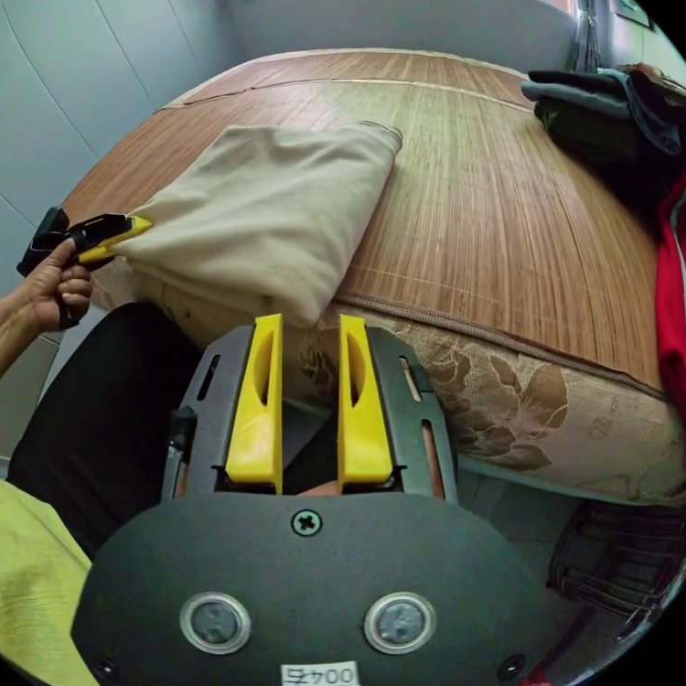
Camera-to-point at (489, 240) range?
The depth of the point at (489, 240) is 28.1 centimeters.

Tell me whether the point at (232, 213) is closer to the camera than the point at (457, 124). Write 1 for yes and 0 for no.
1

What depth would a depth sensor at the camera report for the point at (340, 271)?
The range from the camera to the point at (340, 271) is 23.0 centimeters.

Tell me the distance from the viewpoint to the point at (90, 348).
Relative to the camera, the point at (90, 348) sits at a depth of 23.2 centimeters.

Tell me if the point at (251, 293) is beyond 10 centimeters from the camera. Write 1 for yes and 0 for no.
1

